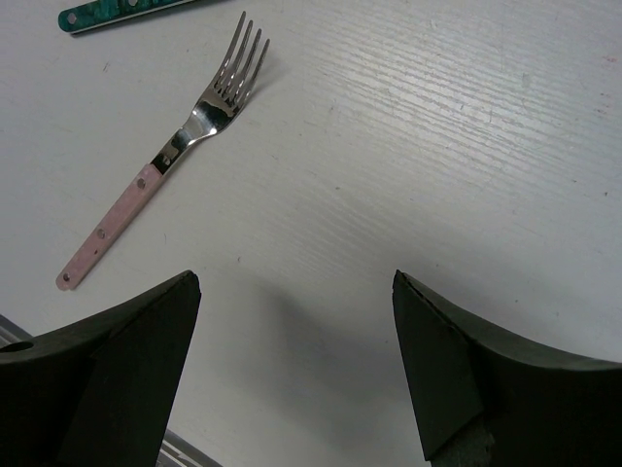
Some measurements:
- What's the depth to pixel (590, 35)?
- That's 6.4 inches.
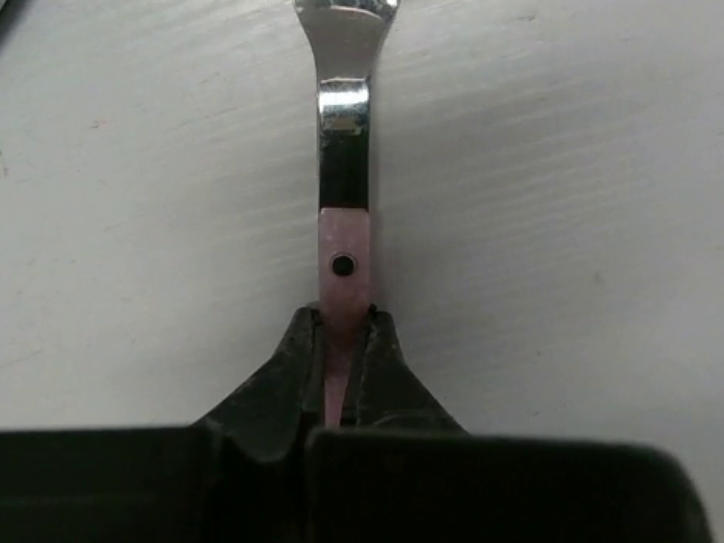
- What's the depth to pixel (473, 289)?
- That's 5.8 inches.
